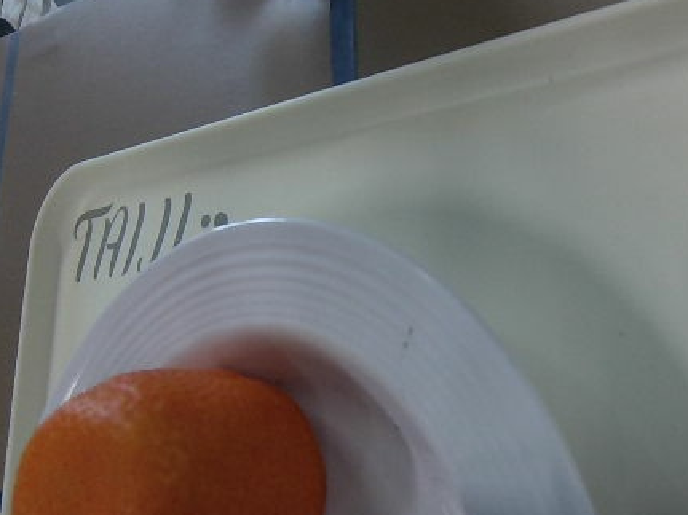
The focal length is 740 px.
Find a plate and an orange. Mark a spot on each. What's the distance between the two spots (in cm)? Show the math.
Plate: at (447, 459), depth ~ 16.1 cm
Orange: at (171, 485), depth ~ 17.7 cm
Difference in the image plane ~ 6.7 cm
Depth difference = 17.7 - 16.1 = 1.6 cm
Total distance = sqrt(difference in the image plane**2 + depth difference**2) = sqrt(6.7**2 + 1.6**2) = 6.9 cm
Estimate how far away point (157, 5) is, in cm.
32.3
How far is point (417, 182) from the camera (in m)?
0.227
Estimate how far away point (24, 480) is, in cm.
18.7
